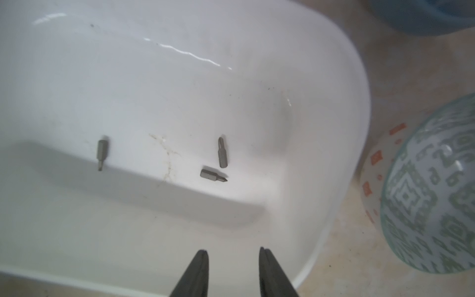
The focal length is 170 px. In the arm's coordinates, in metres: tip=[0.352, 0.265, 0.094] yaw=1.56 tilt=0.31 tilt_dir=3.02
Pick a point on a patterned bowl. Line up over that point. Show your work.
Patterned bowl: pixel (428, 202)
Going straight down, the gripper lands at: (237, 199)
Offset right in the picture ≈ 0.178 m
Offset up in the picture ≈ 0.002 m
Picture right, in the arm's axes = (cos(yaw), sin(yaw)) = (cos(1.56), sin(1.56)) = (0.011, 1.000)
Picture up, in the arm's axes = (-sin(yaw), cos(yaw)) = (-1.000, 0.011)
Move = offset right · picture right + offset up · picture up = 0.178 · (0.011, 1.000) + 0.002 · (-1.000, 0.011) = (0.000, 0.178) m
Target = tip + move = (0.352, 0.265) + (0.000, 0.178) = (0.352, 0.443) m
Distance to move = √(0.000² + 0.178²) = 0.178 m
Lined up before moving (within 0.02 m)? 0.178 ≥ 0.02, so no
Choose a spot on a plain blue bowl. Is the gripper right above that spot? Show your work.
Plain blue bowl: pixel (414, 16)
Going straight down, the gripper lands at: (237, 199)
Offset right in the picture ≈ 0.106 m
Offset up in the picture ≈ 0.128 m
Picture right, in the arm's axes = (cos(yaw), sin(yaw)) = (cos(1.56), sin(1.56)) = (0.011, 1.000)
Picture up, in the arm's axes = (-sin(yaw), cos(yaw)) = (-1.000, 0.011)
Move = offset right · picture right + offset up · picture up = 0.106 · (0.011, 1.000) + 0.128 · (-1.000, 0.011) = (-0.127, 0.107) m
Target = tip + move = (0.352, 0.265) + (-0.127, 0.107) = (0.225, 0.372) m
Distance to move = √((-0.127)² + 0.107²) = 0.166 m
Lined up (within 0.02 m)? 0.166 ≥ 0.02, so no
